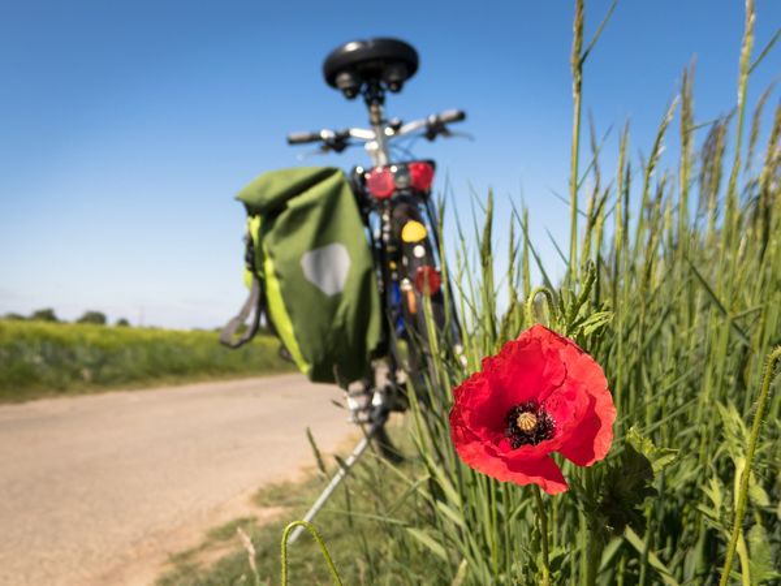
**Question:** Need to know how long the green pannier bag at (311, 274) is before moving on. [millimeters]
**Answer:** I'd say 438 millimeters.

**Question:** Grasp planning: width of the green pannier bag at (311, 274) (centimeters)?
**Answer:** Probably around 24.9 centimeters.

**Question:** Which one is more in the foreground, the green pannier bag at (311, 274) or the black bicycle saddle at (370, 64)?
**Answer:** That would be the green pannier bag.

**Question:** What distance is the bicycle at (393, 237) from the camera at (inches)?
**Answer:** It's about 74.2 inches away.

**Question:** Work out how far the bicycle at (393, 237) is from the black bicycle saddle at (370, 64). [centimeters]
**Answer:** Estimated: 50.3 centimeters.

